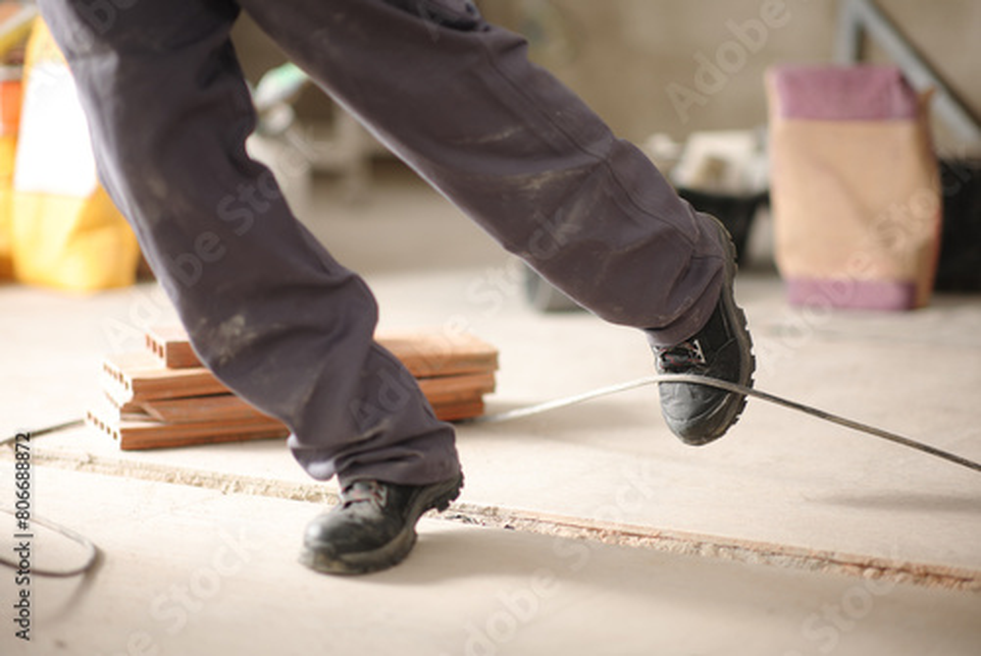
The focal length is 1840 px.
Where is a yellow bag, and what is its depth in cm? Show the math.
Pixel: (63, 187)
Edges: (36, 24), (81, 289)
Apparent span = √((81 - 36)² + (289 - 24)²) = 269 px
True span ≈ 53.9 cm
Depth = focal length · true span / apparent span = 1840 · 53.9 / 269 = 368.7 cm
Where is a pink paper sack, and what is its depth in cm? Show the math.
Pixel: (854, 187)
Edges: (834, 67), (874, 309)
Apparent span = √((874 - 834)² + (309 - 67)²) = 245 px
True span ≈ 46.3 cm
Depth = focal length · true span / apparent span = 1840 · 46.3 / 245 = 347.7 cm
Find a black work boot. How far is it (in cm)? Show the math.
Pixel: (709, 362)
Edges: (691, 444), (728, 234)
Apparent span = √((728 - 691)² + (444 - 234)²) = 213 px
True span ≈ 26.0 cm
Depth = focal length · true span / apparent span = 1840 · 26.0 / 213 = 224.6 cm
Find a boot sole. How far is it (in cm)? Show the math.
Pixel: (742, 340)
Edges: (721, 437), (724, 226)
Apparent span = √((724 - 721)² + (437 - 226)²) = 211 px
True span ≈ 25.7 cm
Depth = focal length · true span / apparent span = 1840 · 25.7 / 211 = 224.1 cm
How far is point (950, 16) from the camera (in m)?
4.75
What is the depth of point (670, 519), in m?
2.17
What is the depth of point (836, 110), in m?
3.52
